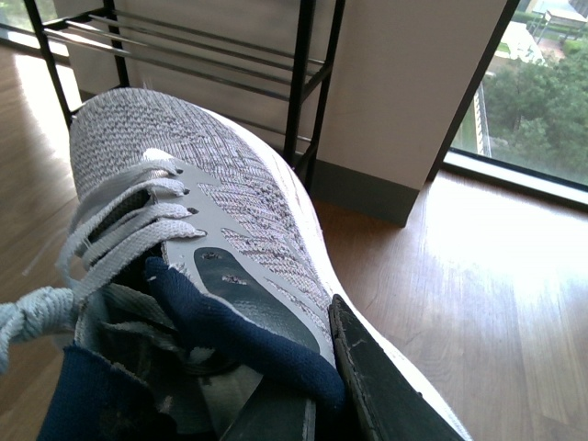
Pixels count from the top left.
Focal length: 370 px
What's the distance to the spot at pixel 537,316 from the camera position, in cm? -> 76.1
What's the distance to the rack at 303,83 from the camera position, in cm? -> 51.1
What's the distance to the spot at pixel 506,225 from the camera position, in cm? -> 96.2
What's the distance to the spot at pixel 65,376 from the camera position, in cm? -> 8.5
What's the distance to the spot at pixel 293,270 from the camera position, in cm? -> 10.3
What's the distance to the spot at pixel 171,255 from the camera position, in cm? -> 8.9
